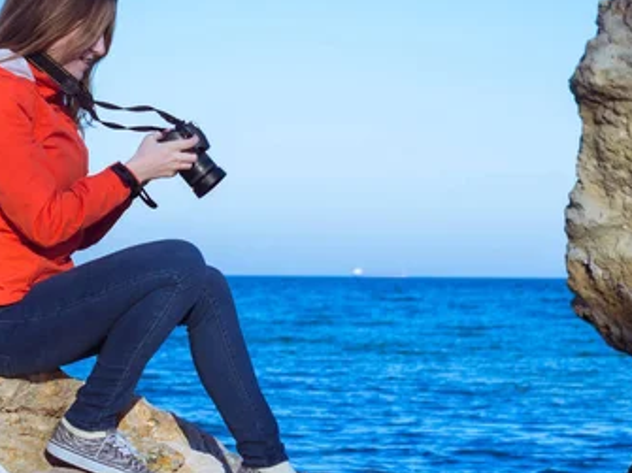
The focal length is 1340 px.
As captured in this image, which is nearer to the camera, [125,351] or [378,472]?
[125,351]

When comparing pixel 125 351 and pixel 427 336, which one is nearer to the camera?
pixel 125 351

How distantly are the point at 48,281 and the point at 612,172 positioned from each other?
3497 millimetres

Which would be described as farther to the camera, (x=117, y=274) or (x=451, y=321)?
(x=451, y=321)

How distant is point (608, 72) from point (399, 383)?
16.8 meters

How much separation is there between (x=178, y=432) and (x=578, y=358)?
27570 millimetres

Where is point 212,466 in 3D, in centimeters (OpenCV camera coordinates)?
(-47, 104, 608)

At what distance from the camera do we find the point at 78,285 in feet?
17.7

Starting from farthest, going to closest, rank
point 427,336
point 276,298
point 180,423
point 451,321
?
point 276,298
point 451,321
point 427,336
point 180,423

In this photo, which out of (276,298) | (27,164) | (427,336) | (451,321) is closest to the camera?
(27,164)

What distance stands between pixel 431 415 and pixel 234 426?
13.2 meters

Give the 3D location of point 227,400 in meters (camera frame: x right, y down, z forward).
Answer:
(-0.36, 0.67, 5.51)

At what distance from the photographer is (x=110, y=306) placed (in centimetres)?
539

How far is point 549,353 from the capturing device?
34.3 metres

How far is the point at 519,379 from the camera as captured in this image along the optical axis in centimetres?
2533

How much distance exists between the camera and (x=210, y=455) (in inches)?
245

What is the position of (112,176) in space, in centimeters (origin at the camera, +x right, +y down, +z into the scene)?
(-83, -25, 548)

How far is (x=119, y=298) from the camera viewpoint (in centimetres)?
538

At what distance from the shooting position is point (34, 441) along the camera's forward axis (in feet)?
19.3

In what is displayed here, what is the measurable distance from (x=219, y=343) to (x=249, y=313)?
1980 inches

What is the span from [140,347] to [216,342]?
0.31 m

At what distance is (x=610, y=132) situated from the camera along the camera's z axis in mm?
7493

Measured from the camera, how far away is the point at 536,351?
3477cm
